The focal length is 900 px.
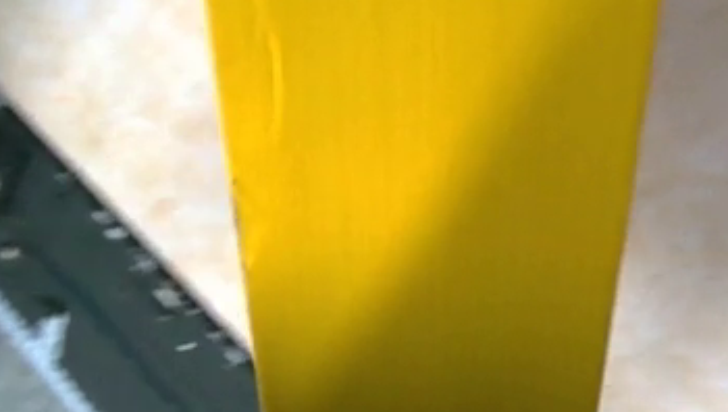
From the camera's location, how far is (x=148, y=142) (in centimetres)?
61.8

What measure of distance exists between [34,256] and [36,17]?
0.171 m

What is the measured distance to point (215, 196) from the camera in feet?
1.931

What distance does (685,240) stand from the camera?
0.435m

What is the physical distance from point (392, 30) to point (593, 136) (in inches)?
0.53

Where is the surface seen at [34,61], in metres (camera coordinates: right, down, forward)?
(-0.234, -0.103, 0.672)

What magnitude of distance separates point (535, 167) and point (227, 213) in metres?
0.540

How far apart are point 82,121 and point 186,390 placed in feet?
0.661

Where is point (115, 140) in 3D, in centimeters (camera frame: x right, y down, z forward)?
(-16.7, -4.4, 63.3)

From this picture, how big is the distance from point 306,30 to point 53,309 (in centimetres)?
65.0

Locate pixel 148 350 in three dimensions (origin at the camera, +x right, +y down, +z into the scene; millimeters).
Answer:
(-143, 97, 619)

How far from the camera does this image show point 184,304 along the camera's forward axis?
1.980 ft

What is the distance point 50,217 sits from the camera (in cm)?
66.4

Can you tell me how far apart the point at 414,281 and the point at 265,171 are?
0.039 feet

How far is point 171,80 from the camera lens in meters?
0.605

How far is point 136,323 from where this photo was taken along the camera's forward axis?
624 mm

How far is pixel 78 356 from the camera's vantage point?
0.649m

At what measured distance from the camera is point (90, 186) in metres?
0.647
